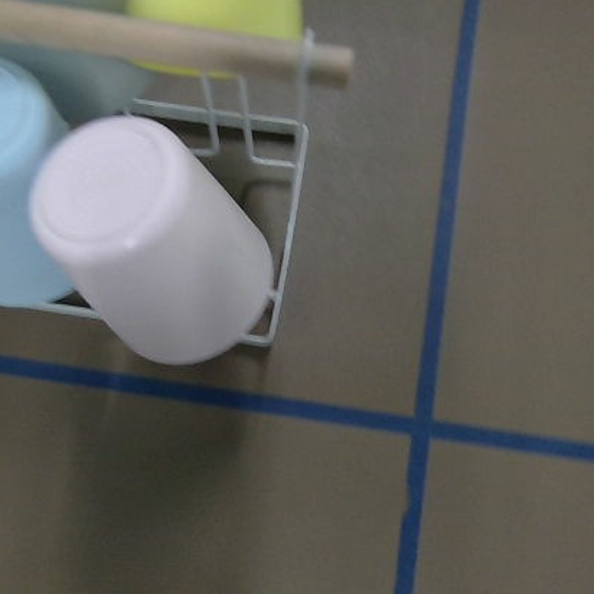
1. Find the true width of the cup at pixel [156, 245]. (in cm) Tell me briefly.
In reality, the cup at pixel [156, 245] is 6.2 centimeters wide.
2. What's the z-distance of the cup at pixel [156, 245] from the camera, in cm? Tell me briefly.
The cup at pixel [156, 245] has a depth from the camera of 21.8 centimeters.
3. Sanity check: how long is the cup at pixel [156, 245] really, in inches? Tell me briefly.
The actual length of the cup at pixel [156, 245] is close to 3.9 inches.
